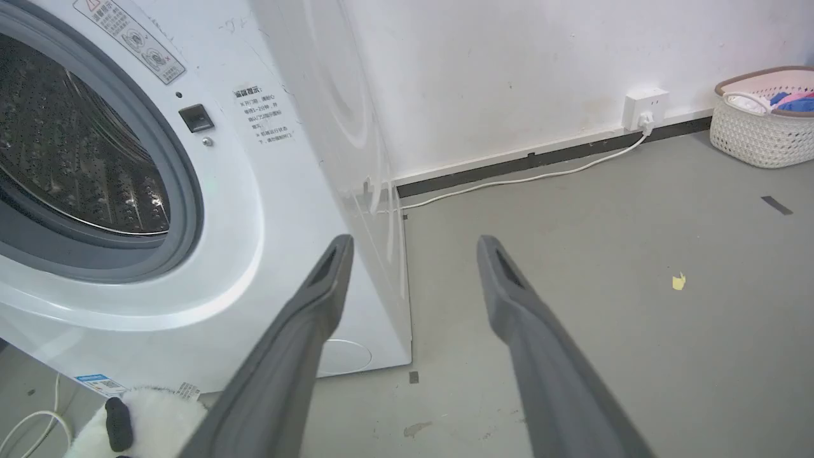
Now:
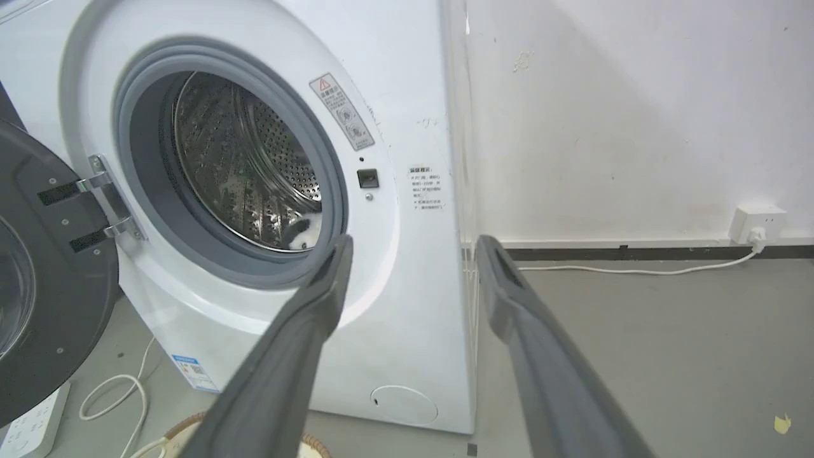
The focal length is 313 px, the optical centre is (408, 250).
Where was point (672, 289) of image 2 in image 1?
[577, 186]
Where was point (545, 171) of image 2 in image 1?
[442, 89]
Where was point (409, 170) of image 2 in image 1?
[235, 95]
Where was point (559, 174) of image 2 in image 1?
[456, 90]
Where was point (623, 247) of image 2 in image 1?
[531, 154]
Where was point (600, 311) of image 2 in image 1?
[516, 221]
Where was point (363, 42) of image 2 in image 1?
out of view
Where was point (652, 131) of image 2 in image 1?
[537, 26]
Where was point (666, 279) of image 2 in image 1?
[572, 178]
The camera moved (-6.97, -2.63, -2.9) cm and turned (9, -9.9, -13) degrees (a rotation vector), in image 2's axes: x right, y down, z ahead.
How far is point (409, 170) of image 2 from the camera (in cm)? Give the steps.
Same point in image 1: (235, 95)
Lens distortion: small
Corrected for the turn = (235, 95) rotated by (-9, 9.9, 13) degrees = (336, 135)
Parallax in x = 336 - 409 = -73 px
Pixels from centre = 336 - 408 = -72 px
Depth = (focal length × move right - pixels from centre × move ahead) / parallax = (313 × (-6.97) - (-72) × (-2.9)) / (-73) = (-2181.61 - 208.8) / (-73) = -2390.41 / (-73) = 32.7 cm
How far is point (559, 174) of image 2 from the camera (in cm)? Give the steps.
Same point in image 1: (456, 90)
Lens distortion: small
Corrected for the turn = (456, 90) rotated by (-9, 9.9, 13) degrees = (538, 162)
Parallax in x = 538 - 559 = -21 px
Pixels from centre = 538 - 408 = 130 px
Depth = (focal length × move right - pixels from centre × move ahead) / parallax = (313 × (-6.97) - 130 × (-2.9)) / (-21) = (-2181.61 - (-377)) / (-21) = -1804.61 / (-21) = 85.9 cm
